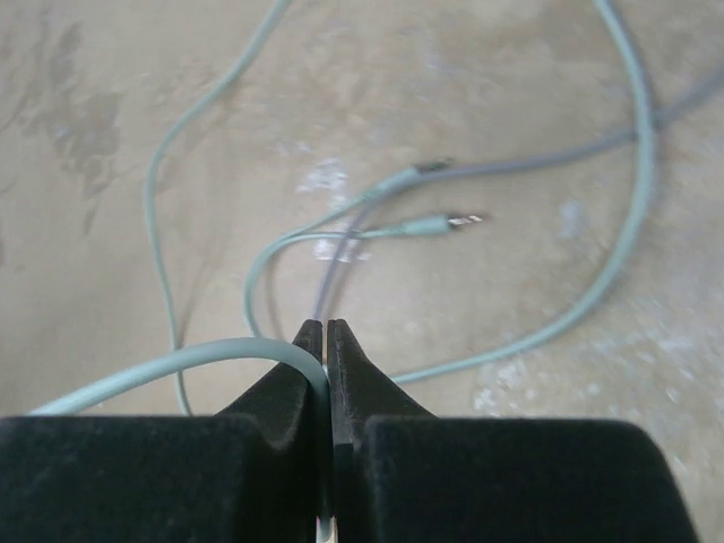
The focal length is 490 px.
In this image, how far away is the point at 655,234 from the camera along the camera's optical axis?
7.64 inches

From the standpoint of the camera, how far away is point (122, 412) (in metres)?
0.377

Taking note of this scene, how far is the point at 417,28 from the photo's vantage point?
23.9cm

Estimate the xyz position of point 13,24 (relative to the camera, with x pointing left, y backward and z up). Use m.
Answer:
(0.330, -0.442, 0.234)

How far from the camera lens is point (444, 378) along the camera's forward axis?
0.239 m

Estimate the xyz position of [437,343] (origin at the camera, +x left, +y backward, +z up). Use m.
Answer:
(-0.036, -0.240, -0.035)

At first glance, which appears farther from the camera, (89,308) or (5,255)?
(5,255)

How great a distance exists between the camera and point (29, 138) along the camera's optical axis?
433mm

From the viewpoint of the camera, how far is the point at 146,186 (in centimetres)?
34.8

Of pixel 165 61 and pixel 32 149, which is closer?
pixel 165 61

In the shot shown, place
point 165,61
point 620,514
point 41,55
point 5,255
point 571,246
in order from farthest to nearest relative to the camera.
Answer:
point 5,255 > point 41,55 > point 165,61 > point 571,246 > point 620,514

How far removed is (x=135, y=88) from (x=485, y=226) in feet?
0.918

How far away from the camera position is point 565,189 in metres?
0.209

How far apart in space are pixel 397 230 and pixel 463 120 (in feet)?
0.194

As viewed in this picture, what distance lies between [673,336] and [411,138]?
0.140 meters

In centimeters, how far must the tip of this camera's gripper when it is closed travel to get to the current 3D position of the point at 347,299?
11.6

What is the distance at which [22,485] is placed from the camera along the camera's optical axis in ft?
0.097

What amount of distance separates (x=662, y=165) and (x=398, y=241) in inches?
4.47

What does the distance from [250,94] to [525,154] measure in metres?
0.168

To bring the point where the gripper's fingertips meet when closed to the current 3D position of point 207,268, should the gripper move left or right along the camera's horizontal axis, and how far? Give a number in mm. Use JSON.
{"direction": "left", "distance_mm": 91}

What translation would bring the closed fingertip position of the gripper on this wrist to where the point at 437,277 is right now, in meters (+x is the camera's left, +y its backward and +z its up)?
(-0.047, -0.090, 0.015)

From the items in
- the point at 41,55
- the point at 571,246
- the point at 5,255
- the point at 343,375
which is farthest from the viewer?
the point at 5,255

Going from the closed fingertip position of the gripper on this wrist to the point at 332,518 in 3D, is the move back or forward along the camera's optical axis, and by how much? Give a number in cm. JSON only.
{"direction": "back", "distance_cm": 7.0}

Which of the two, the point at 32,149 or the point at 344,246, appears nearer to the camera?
the point at 344,246

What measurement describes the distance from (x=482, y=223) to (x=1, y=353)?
50.6cm

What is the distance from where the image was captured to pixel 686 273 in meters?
0.190

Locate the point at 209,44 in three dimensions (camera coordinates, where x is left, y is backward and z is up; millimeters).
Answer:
(98, -311, 146)
